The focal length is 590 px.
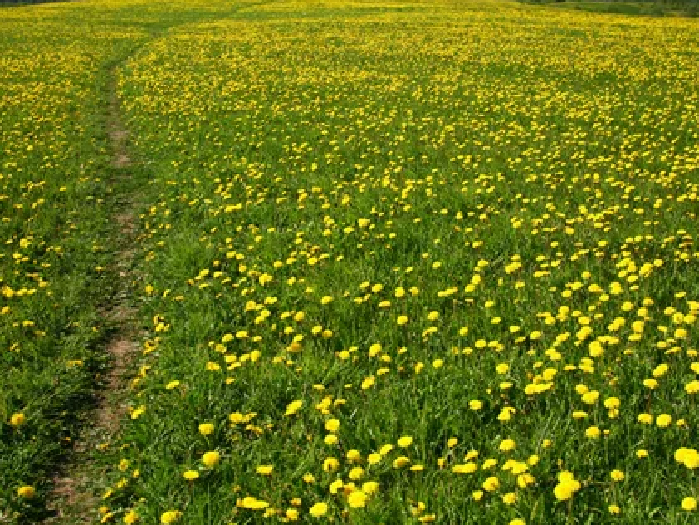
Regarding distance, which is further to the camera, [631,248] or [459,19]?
[459,19]

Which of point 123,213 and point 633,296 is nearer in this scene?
point 633,296

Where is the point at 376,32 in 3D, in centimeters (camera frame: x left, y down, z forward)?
(-149, -1274, 3228)

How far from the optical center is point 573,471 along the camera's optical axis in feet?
9.60

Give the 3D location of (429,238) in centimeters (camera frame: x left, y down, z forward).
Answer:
(-83, -25, 608)

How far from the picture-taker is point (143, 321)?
5.44m

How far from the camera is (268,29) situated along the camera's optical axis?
35.1 m

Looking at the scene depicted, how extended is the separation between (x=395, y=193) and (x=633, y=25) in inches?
1328

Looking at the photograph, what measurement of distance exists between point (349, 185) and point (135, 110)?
350 inches

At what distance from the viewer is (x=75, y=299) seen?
575cm

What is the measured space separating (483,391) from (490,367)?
27cm

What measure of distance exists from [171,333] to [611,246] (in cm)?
405

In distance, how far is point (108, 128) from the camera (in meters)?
13.4

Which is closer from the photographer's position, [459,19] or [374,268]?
[374,268]

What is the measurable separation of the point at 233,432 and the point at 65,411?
1376 millimetres

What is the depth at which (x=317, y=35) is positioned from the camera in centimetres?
3117

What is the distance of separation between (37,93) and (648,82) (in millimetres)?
17055

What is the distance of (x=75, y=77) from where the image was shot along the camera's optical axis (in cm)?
2005

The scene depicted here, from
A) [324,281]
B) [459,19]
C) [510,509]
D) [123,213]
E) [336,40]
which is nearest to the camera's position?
[510,509]

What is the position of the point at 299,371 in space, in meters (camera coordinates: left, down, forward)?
(0.34, 0.75, 4.09)

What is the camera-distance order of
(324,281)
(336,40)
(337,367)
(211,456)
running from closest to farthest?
(211,456) < (337,367) < (324,281) < (336,40)

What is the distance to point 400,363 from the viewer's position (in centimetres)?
408

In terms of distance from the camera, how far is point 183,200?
825 centimetres
